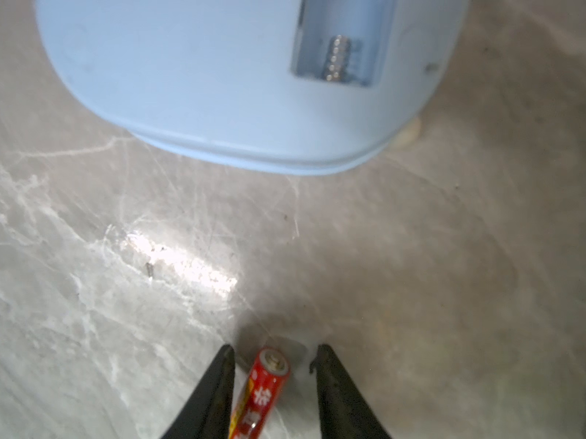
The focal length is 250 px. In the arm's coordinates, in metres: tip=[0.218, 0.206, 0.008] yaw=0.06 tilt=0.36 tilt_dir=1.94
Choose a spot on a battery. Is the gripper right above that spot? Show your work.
Battery: at (265, 388)
Going straight down, the gripper lands at: (274, 359)
Gap right in the image ~ -0.003 m
Gap up in the image ~ -0.008 m
Image right, in the arm's axes = (cos(yaw), sin(yaw)) = (cos(0.06), sin(0.06)) = (0.998, 0.060)
Image up, in the arm's axes = (-sin(yaw), cos(yaw)) = (-0.060, 0.998)
Move = gap right * image right + gap up * image up = -0.003 * (0.998, 0.060) + (-0.008) * (-0.060, 0.998) = (-0.003, -0.008) m
Goal = tip + move = (0.218, 0.206) + (-0.003, -0.008) = (0.215, 0.198) m
Length of the move = sqrt((-0.003)**2 + (-0.008)**2) = 0.009 m
Lined up (within 0.02 m)? 0.009 < 0.02, so yes
